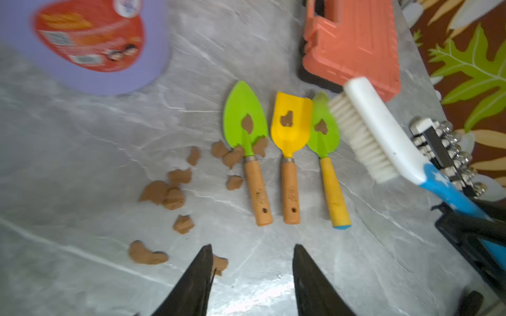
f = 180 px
1. If the yellow handle seen at (334, 192) were pushed directly away from the centre of the photo, which way would it move in the image, right or left?
right
2. If the yellow handle seen at (334, 192) were knocked straight sideways toward the farther of the photo's left and right edges, which edge would it head for, left or right?
left
